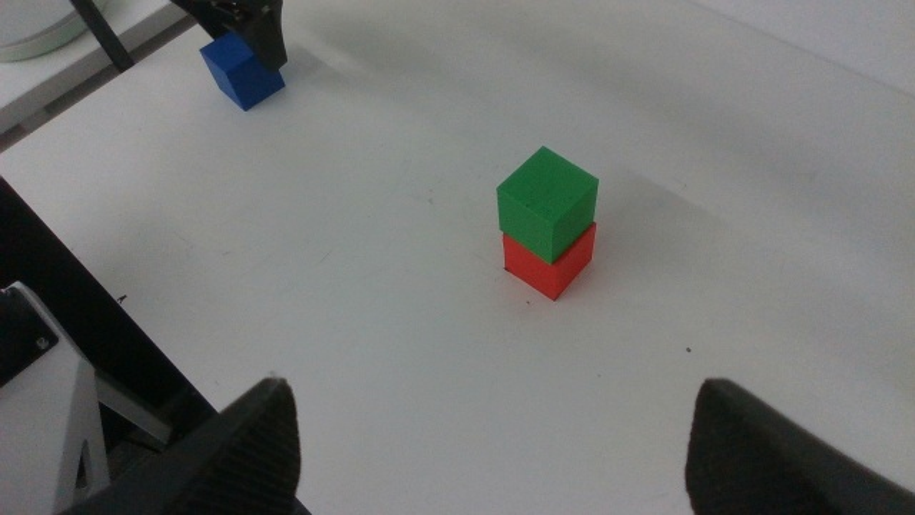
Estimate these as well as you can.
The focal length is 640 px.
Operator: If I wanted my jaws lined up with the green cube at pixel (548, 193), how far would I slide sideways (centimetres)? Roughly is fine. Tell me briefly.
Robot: It's 5 centimetres to the right.
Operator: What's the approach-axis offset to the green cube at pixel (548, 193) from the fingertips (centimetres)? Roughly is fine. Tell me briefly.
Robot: Approximately 32 centimetres.
